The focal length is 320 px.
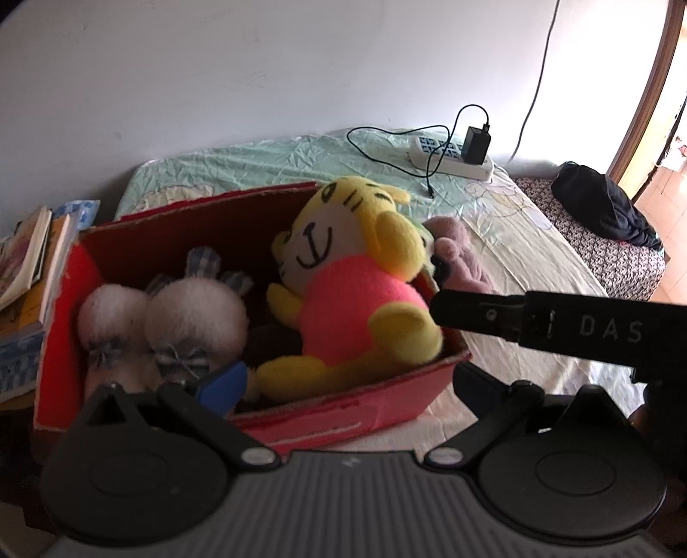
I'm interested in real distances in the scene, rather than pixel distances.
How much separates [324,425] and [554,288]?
0.403m

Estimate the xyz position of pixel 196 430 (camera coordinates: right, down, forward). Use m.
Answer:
(-0.039, 0.036, 0.067)

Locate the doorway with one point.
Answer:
[661, 128]

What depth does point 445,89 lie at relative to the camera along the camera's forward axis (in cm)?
62.7

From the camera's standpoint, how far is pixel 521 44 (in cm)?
55.0

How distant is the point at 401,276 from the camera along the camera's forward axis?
21.2 centimetres

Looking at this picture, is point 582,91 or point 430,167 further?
point 582,91

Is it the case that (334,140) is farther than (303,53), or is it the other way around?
(334,140)

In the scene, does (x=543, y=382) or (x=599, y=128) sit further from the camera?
(x=599, y=128)

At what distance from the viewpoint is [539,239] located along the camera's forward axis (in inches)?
19.24

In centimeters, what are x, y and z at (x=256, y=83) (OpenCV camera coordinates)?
(-18.8, -38.9, 50.2)

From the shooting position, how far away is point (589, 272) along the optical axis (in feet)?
1.486

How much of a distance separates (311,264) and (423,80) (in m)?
0.605

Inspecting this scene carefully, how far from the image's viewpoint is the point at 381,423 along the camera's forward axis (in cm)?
24.9

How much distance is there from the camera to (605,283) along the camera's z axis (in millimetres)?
636

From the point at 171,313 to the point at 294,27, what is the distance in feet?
1.816

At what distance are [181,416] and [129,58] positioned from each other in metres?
0.642

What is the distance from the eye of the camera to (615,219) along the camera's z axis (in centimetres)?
70.2
